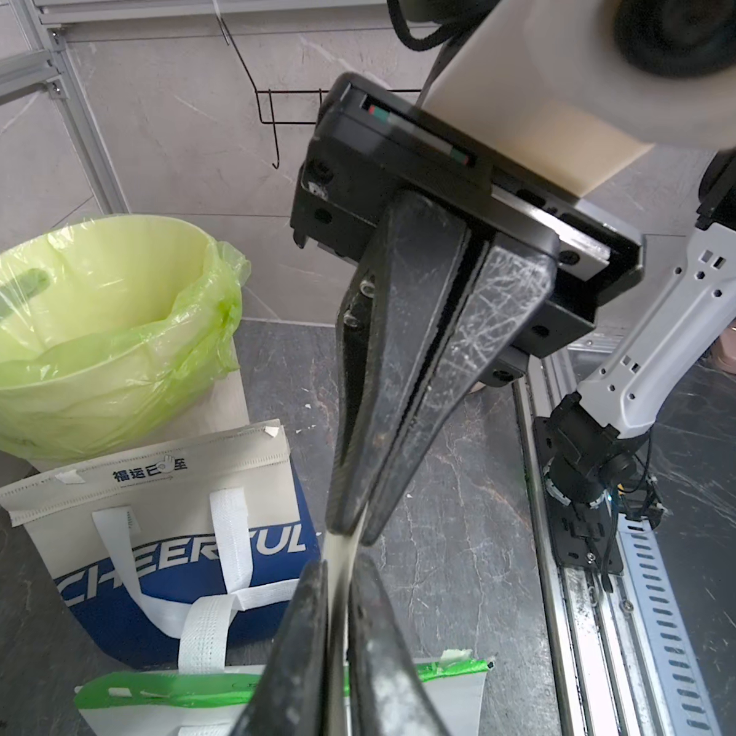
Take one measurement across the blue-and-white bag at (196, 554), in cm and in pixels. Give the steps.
Actual size ≈ 20.1 cm
Edge pixels: (57, 590), (312, 525)
Size in the image = sqrt((312 - 57)^2 + (590 - 525)^2) = 263 px
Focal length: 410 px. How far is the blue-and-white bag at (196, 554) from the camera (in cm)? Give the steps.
Depth = focal length * actual size / size in the image = 410 * 20.1 / 263 = 31.3 cm
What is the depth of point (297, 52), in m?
0.572
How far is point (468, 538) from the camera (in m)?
0.507
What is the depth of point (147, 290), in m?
0.526
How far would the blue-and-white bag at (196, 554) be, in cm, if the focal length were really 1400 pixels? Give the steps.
Depth = focal length * actual size / size in the image = 1400 * 20.1 / 263 = 107.0 cm
